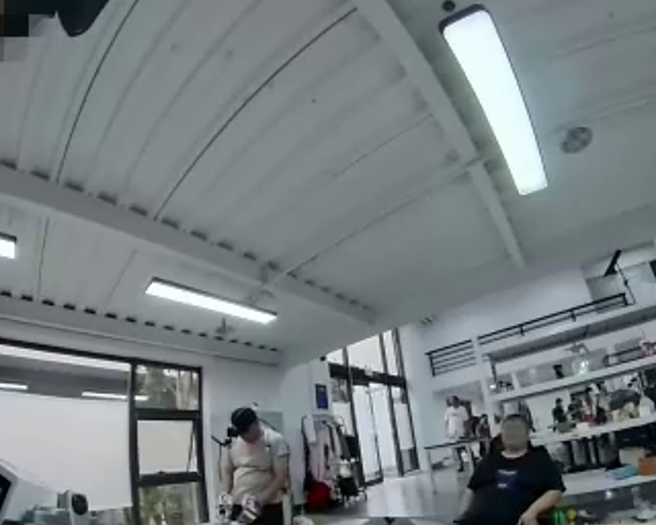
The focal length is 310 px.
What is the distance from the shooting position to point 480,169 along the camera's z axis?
186.4 centimetres

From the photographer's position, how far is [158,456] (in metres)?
3.210

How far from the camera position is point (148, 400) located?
11.353 ft

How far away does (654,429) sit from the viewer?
2.431m

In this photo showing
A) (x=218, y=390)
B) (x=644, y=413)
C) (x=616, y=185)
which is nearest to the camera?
(x=644, y=413)

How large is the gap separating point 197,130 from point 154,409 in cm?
331.6

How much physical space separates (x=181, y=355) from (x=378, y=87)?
12.608 feet

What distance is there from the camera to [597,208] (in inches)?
90.04

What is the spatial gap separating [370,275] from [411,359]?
122.38 inches

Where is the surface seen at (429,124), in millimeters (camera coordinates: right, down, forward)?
(557, -844, 1817)

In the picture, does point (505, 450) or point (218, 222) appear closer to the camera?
point (505, 450)

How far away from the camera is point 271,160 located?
2.014m

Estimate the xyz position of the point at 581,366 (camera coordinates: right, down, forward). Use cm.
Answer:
(200.1, 69.3, 185.1)

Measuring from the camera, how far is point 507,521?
113.2cm

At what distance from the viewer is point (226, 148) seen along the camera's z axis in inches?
75.10

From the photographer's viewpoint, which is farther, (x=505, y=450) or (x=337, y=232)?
(x=337, y=232)

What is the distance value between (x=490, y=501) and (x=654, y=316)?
2.249 m

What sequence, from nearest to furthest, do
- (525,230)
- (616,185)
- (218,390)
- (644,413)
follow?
(644,413), (616,185), (525,230), (218,390)

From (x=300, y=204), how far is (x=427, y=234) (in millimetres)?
1121

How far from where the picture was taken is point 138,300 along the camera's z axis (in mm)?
3166

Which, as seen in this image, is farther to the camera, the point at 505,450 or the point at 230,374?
the point at 230,374

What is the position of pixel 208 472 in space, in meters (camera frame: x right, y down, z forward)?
(-1.692, 2.545, 3.349)

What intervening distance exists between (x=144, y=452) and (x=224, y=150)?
11.330ft
